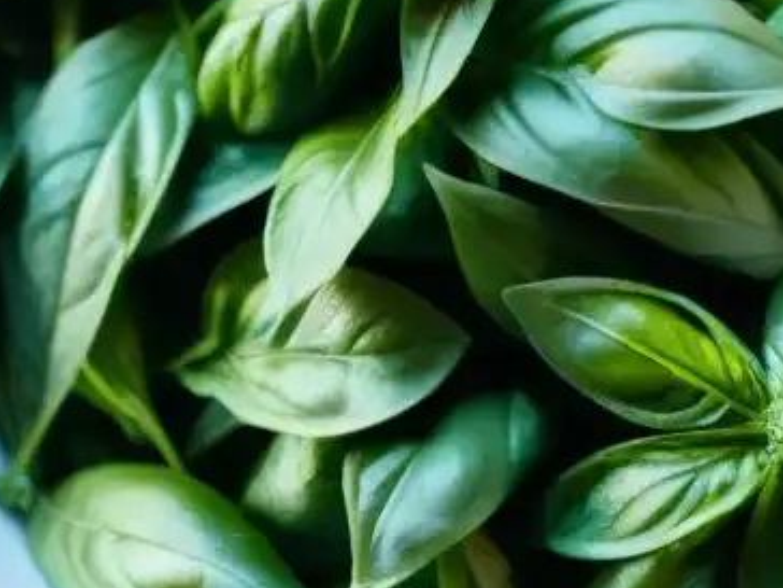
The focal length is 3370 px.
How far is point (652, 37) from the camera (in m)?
0.392
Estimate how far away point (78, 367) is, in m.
0.414
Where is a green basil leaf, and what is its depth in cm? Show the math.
Pixel: (93, 190)
Endpoints: (31, 414), (145, 22)
Apparent size = sqrt((145 - 31)^2 + (414 - 22)^2) = 408 px
True size ≈ 5.1 cm
Distance from the camera = focal length * true size / apparent size = 3370 * 5.1 / 408 = 42.1 cm
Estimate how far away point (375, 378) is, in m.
0.401
